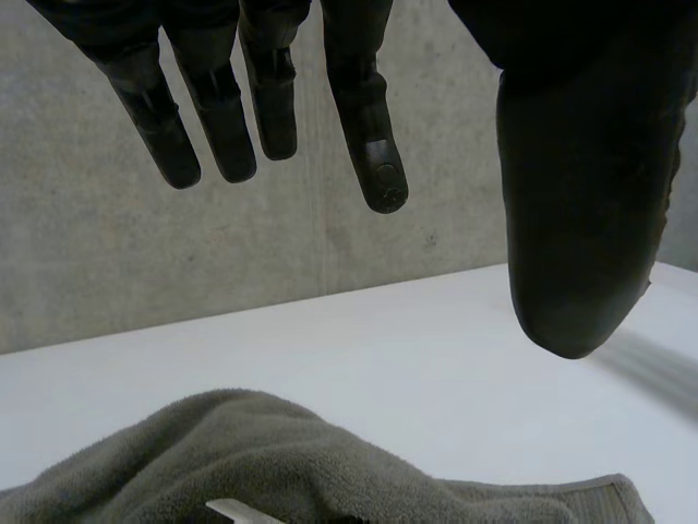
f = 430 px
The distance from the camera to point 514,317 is 25.7 inches.
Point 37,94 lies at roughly 21.3 inches from the camera.
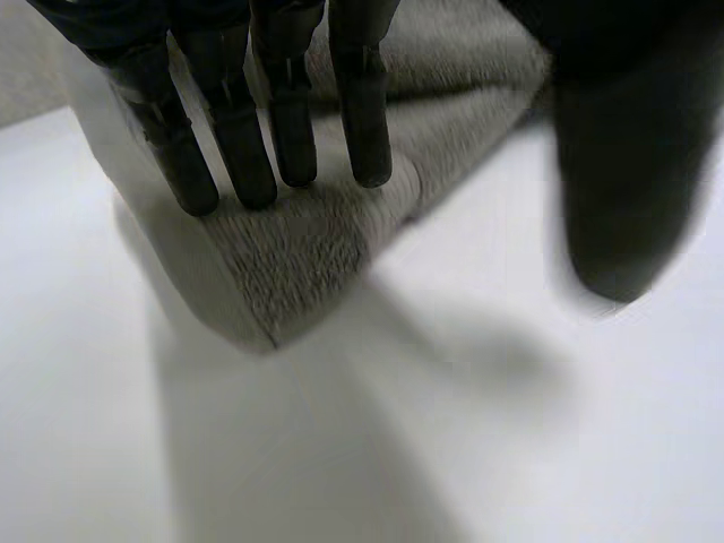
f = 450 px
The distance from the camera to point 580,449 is 7.9 inches.
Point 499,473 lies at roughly 7.8 inches from the camera.
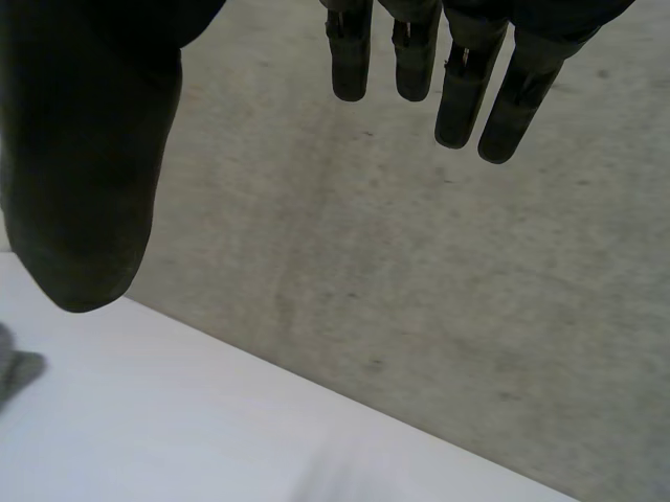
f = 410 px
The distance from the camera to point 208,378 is 24.5 inches.
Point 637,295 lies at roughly 22.7 inches from the camera.
